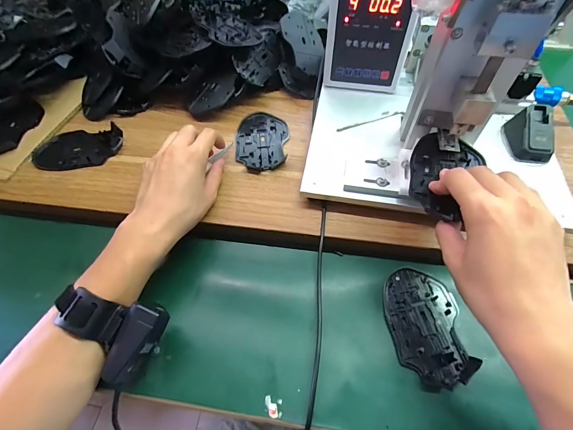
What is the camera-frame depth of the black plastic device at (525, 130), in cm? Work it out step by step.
Edges: (531, 104), (531, 162)
Physical size parallel to the image plane ≈ 7.1 cm
Size in pixels = 162 - 104 = 58 px
Focal length ≈ 310 px
Distance from the camera = focal length × physical size / size in pixels = 310 × 7.1 / 58 = 37.9 cm
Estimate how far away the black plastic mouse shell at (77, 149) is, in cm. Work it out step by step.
Edges: (31, 161), (123, 139)
Physical size parallel to the image plane ≈ 13.2 cm
Size in pixels = √((123 - 31)² + (161 - 139)²) = 95 px
Distance from the camera = focal length × physical size / size in pixels = 310 × 13.2 / 95 = 43.1 cm
